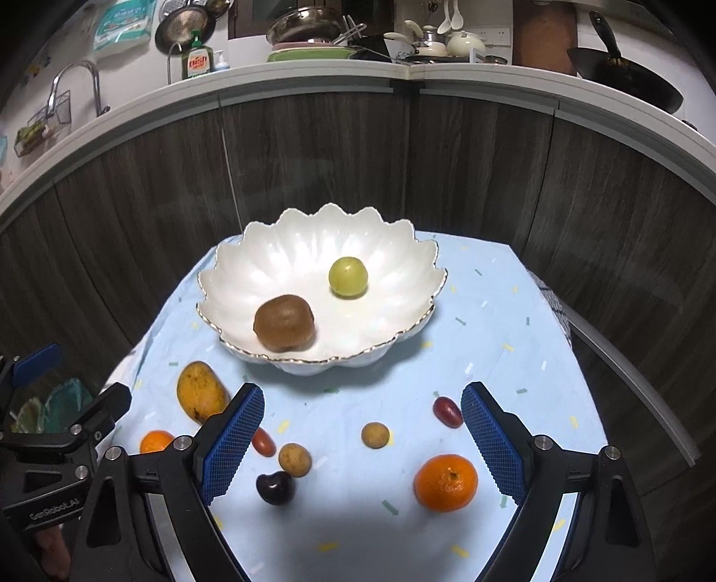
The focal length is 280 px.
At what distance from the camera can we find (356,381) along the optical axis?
0.261 metres

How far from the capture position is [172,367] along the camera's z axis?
0.261 m

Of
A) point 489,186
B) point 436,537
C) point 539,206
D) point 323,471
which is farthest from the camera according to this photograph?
point 489,186

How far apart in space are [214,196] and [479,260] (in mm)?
518

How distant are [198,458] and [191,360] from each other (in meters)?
0.257

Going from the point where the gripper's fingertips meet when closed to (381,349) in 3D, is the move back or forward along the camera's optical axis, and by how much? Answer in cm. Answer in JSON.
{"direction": "forward", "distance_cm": 8.3}

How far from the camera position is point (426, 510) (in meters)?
0.166

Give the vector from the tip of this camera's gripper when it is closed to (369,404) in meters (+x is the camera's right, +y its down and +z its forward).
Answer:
(0.006, 0.051, 0.113)

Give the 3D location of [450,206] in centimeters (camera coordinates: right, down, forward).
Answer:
(20.5, -23.4, 58.4)

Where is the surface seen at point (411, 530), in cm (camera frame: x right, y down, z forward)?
(3.7, 16.5, 15.4)

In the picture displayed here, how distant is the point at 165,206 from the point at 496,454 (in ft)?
2.024

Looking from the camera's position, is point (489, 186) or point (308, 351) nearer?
point (308, 351)

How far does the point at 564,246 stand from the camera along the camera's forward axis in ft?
1.210

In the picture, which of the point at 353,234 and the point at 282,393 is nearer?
the point at 282,393

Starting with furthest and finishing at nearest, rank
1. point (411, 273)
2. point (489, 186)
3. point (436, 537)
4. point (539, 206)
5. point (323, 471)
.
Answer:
point (489, 186) > point (539, 206) > point (411, 273) > point (323, 471) > point (436, 537)

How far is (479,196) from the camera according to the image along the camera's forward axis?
49.8 cm

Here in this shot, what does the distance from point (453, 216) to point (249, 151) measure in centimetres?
46.8

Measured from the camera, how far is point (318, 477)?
0.190m

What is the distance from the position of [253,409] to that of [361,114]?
636 mm

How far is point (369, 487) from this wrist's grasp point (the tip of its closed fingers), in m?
0.117

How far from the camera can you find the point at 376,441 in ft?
0.663

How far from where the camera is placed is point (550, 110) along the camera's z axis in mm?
276

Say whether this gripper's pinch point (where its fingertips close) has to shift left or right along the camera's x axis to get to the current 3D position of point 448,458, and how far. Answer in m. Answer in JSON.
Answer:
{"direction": "right", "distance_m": 0.062}

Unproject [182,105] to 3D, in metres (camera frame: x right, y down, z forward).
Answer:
(-0.331, -0.372, 0.323)

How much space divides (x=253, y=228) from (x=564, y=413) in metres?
0.451

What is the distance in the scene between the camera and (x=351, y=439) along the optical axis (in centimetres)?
21.6

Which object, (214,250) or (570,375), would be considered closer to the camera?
(570,375)
